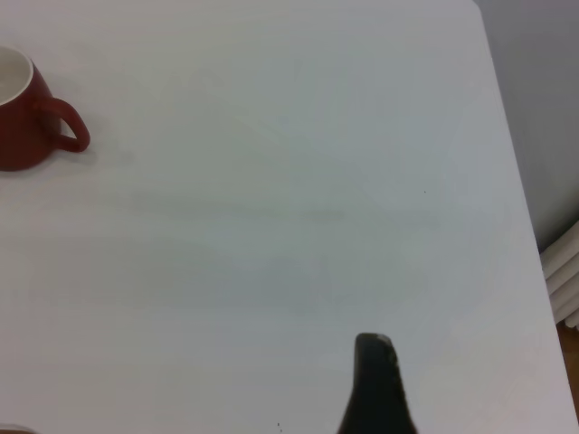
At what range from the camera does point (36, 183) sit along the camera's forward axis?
53.4 cm

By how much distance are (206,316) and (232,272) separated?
4.8 centimetres

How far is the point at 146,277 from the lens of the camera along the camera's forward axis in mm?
497

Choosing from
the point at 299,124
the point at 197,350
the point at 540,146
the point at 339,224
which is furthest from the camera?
the point at 540,146

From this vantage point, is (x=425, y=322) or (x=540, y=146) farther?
(x=540, y=146)

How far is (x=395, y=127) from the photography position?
61.0 centimetres

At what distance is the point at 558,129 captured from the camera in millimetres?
899

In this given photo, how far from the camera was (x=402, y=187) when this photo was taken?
22.47 inches

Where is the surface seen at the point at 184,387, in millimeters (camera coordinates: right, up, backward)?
(-82, -136, -454)

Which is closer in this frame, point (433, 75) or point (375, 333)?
point (375, 333)

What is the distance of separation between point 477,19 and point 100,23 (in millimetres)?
465

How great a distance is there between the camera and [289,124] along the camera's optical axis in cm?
59.9

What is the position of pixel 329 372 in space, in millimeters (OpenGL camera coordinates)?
(39, -128, -470)

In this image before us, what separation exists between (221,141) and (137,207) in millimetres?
114

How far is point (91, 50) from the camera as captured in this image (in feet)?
2.05

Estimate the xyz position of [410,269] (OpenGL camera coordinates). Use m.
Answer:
(0.120, -0.046, -0.525)

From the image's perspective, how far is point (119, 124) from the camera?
1.897 ft

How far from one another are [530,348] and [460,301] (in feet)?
0.23

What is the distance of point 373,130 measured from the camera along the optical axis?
0.60m

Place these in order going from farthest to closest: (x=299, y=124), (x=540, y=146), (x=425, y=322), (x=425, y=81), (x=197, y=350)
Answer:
1. (x=540, y=146)
2. (x=425, y=81)
3. (x=299, y=124)
4. (x=425, y=322)
5. (x=197, y=350)

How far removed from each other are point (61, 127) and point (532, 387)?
1.618ft

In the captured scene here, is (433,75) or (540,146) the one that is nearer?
(433,75)

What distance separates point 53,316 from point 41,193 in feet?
0.42
